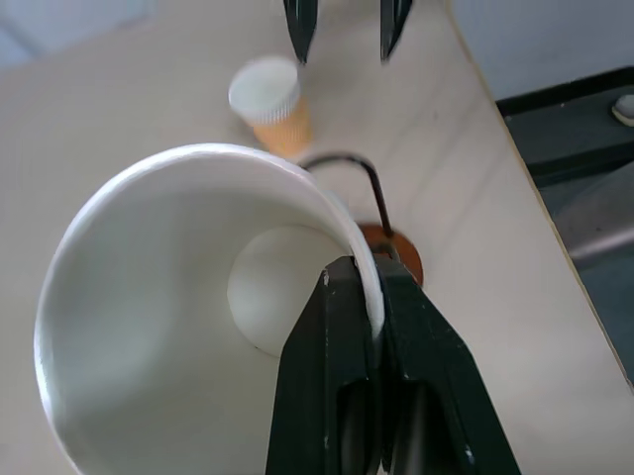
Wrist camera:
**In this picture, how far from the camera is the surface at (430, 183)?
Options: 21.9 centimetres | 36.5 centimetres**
36.5 centimetres

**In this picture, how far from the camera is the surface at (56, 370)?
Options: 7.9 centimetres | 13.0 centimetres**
7.9 centimetres

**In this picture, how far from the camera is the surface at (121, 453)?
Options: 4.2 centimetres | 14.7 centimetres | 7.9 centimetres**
7.9 centimetres

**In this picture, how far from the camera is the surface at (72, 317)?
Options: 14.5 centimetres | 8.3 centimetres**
8.3 centimetres

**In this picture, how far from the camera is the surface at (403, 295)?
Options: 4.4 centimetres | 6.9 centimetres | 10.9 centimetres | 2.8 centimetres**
6.9 centimetres

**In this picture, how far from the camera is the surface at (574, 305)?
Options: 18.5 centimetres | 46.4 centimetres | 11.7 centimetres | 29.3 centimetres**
29.3 centimetres

